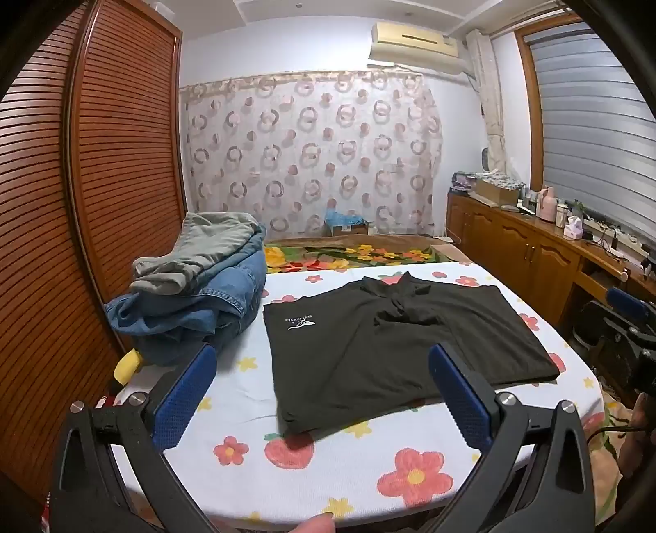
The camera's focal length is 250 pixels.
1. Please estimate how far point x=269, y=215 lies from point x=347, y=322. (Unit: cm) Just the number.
194.0
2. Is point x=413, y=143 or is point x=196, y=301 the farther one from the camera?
point x=413, y=143
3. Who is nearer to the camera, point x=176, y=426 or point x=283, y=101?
point x=176, y=426
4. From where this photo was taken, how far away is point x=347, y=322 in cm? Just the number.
38.1
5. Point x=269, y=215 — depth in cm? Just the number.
216.1
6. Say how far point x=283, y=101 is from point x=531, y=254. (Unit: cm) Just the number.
218.2
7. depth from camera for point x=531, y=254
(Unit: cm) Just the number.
112.6
